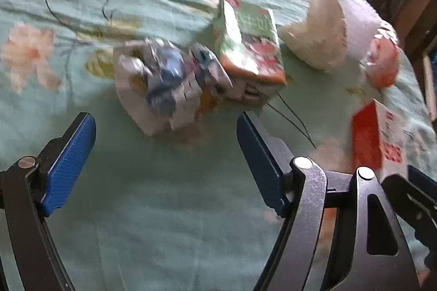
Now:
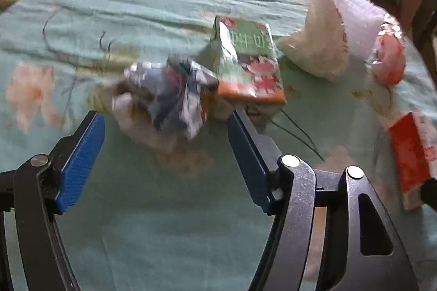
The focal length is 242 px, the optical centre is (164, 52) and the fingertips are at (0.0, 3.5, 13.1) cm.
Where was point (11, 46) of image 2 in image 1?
[11, 6]
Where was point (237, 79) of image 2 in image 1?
[239, 56]
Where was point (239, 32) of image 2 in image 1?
[243, 14]
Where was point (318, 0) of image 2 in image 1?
out of view
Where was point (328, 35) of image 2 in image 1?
[329, 28]
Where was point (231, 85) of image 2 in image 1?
[233, 60]
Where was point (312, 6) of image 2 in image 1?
out of view
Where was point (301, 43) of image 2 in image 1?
[301, 33]
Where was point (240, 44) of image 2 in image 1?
[244, 24]
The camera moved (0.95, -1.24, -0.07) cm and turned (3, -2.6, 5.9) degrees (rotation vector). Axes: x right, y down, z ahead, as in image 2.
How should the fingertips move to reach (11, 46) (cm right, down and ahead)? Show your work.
Same point in image 1: (11, 6)
Lens distortion: too large to triangulate
Depth ≈ 20.3 cm
Right of the camera ≈ -14.9 cm
Down from the camera ≈ -0.6 cm
Offset = (right, down, depth) − fingertips = (-14.9, -0.6, 20.3) − (0.0, 3.5, 13.1) = (-14.9, -4.1, 7.2) cm
Between the fingers? no
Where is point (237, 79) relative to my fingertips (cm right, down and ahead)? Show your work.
Same point in image 1: (239, 56)
Lens distortion: small
Without the rotation = (239, 56) rotated by (-3, 2.6, -5.9) degrees = (252, 60)
Disparity in y = 60 − 79 = -19 px
Pixels from centre = 60 − 52 = 8 px
Depth = (focal length × move down − pixels from centre × move ahead) ÷ disparity = (242 × (-1.24) − 8 × (-0.07)) ÷ (-19) = (-300.08 − (-0.56)) ÷ (-19) = -299.52 ÷ (-19) = 15.8 cm
Right of the camera ≈ 4.9 cm
Down from the camera ≈ 1.8 cm
Offset = (right, down, depth) − fingertips = (4.9, 1.8, 15.8) − (0.0, 3.5, 13.1) = (4.9, -1.7, 2.7) cm
Between the fingers? no
